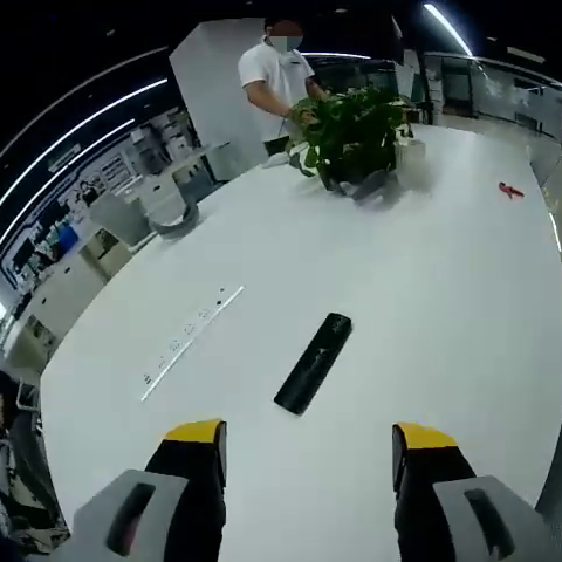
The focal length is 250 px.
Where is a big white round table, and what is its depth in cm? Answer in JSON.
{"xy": [427, 293], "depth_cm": 35.1}
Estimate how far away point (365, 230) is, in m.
0.485
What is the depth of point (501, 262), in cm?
34.9
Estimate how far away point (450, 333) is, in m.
0.299
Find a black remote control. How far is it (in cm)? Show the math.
Pixel: (314, 362)
Endpoints: (302, 354), (328, 371)
Apparent span = √((328 − 302)² + (371 − 354)²) = 31 px
Actual span ≈ 4.0 cm
Distance from the camera = focal length × actual span ÷ apparent span = 250 × 4.0 ÷ 31 = 32.3 cm
